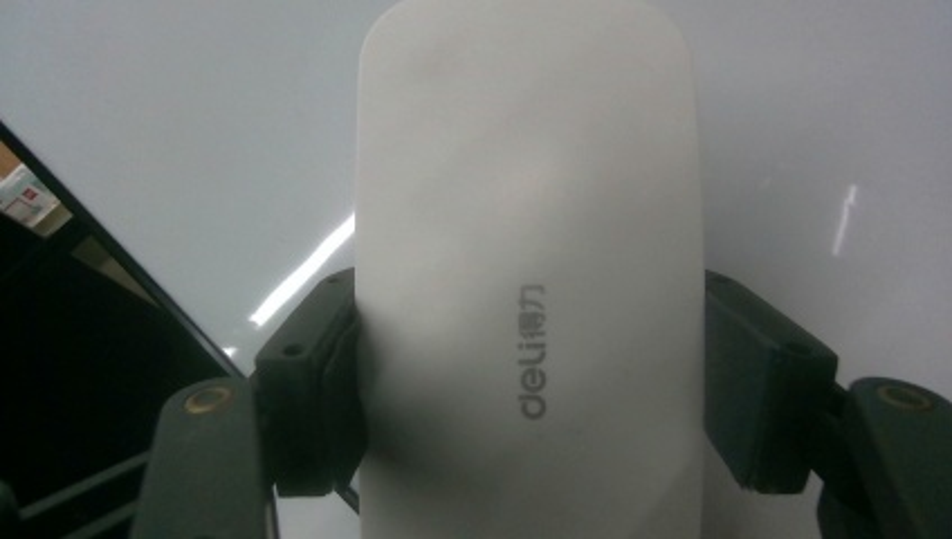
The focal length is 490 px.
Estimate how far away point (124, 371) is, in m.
1.123
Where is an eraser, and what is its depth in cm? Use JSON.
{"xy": [528, 279], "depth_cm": 8.5}
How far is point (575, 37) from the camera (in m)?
0.086
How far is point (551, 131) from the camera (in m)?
0.085
